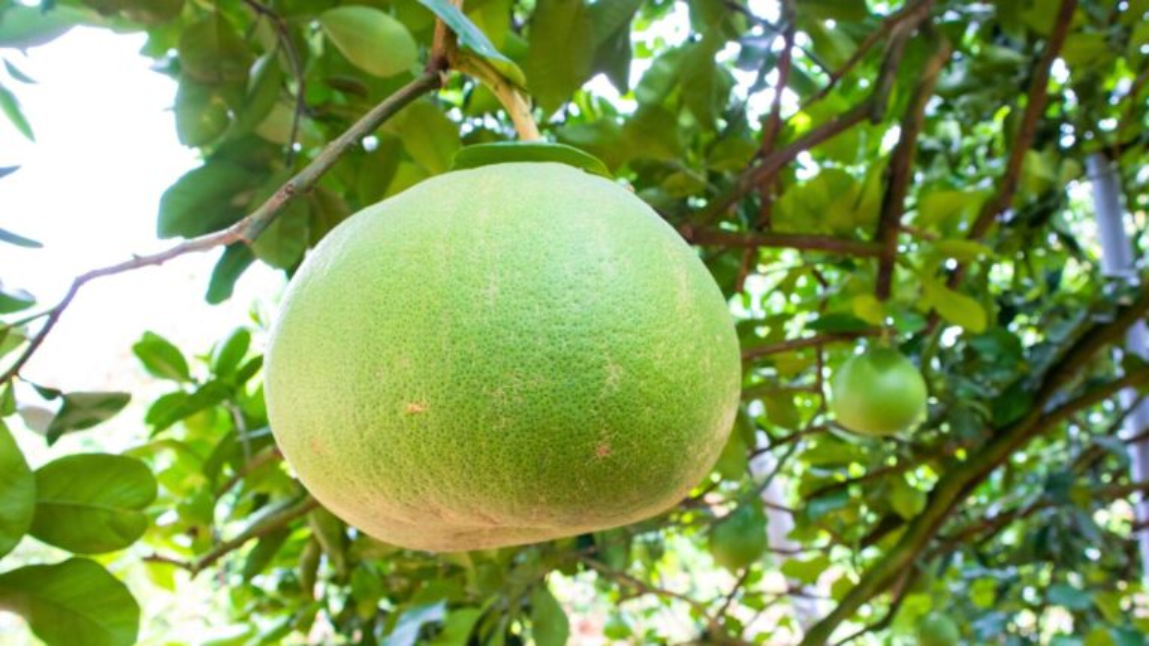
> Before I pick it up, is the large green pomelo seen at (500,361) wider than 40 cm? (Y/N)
N.
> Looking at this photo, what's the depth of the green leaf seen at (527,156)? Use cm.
About 54 cm.
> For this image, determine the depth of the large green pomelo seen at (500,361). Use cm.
About 47 cm.
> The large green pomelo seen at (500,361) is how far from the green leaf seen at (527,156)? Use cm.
About 10 cm.
